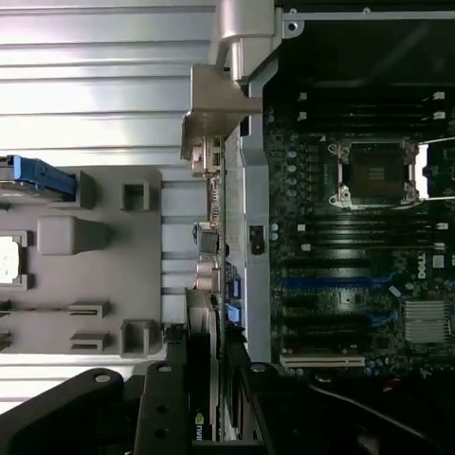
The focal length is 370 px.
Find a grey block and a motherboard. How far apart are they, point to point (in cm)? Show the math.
Grey block: pixel (63, 236), depth ≈ 27.3 cm
Motherboard: pixel (378, 179), depth ≈ 39.4 cm
Gap in the image plane ≈ 30.1 cm
Depth gap = 39.4 - 27.3 = 12.1 cm
Distance = sqrt(gap in the image plane^2 + depth gap^2) = sqrt(30.1^2 + 12.1^2) = 32.4 cm
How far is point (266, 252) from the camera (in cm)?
25.0
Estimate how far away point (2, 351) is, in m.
0.413
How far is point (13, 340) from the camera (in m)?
0.413
